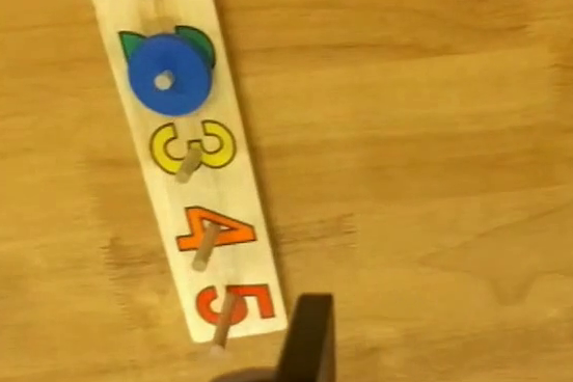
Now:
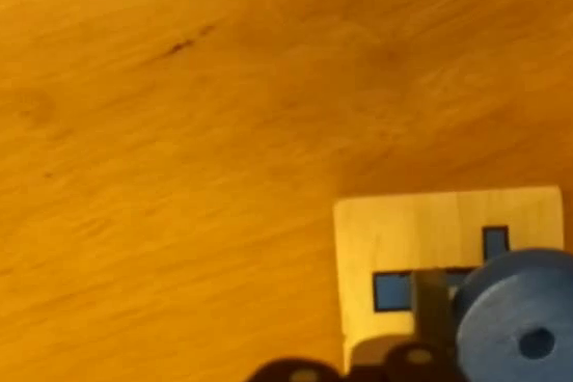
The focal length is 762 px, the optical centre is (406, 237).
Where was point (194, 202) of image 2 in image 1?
out of view
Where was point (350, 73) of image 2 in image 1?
out of view
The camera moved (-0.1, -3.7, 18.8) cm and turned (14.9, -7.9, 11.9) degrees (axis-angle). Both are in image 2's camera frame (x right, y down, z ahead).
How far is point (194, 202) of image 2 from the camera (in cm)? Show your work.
Match in image 1: out of view, so can't triangulate
Estimated depth ≈ 18.6 cm
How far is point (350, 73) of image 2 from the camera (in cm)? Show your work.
Match in image 1: out of view, so can't triangulate
Estimated depth ≈ 18.1 cm
